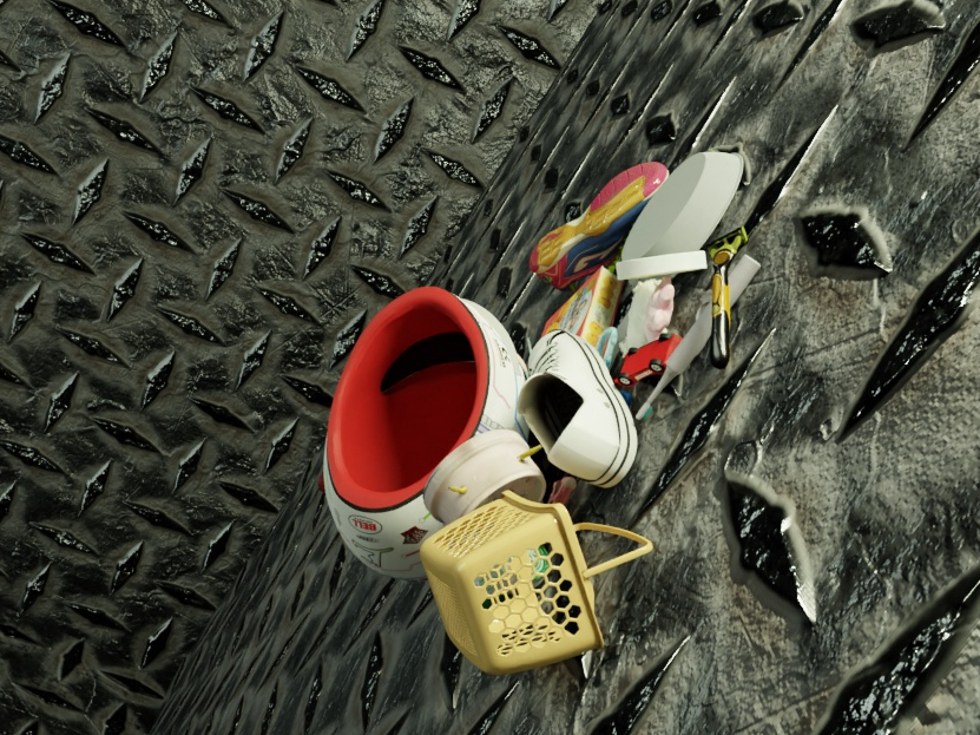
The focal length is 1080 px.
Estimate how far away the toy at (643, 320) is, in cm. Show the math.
Edges: (670, 277), (622, 353)
Real size across the view ≈ 9.4 cm
Size in the image = √((670 − 622)² + (353 − 277)²) = 90 px
Depth = focal length × real size ÷ size in the image = 1080 × 9.4 ÷ 90 = 112.8 cm
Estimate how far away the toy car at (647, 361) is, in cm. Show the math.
Edges: (615, 367), (679, 343)
Real size across the view ≈ 6.9 cm
Size in the image = √((679 − 615)² + (367 − 343)²) = 68 px
Depth = focal length × real size ÷ size in the image = 1080 × 6.9 ÷ 68 = 109.6 cm
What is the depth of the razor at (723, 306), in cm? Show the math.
Edges: (740, 226), (718, 369)
Real size across the view ≈ 13.1 cm
Size in the image = √((740 − 718)² + (369 − 226)²) = 145 px
Depth = focal length × real size ÷ size in the image = 1080 × 13.1 ÷ 145 = 97.6 cm
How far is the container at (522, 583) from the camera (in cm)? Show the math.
Edges: (419, 549), (653, 549)
Real size across the view ≈ 20.1 cm
Size in the image = 653 − 419 = 234 px
Depth = focal length × real size ÷ size in the image = 1080 × 20.1 ÷ 234 = 92.8 cm
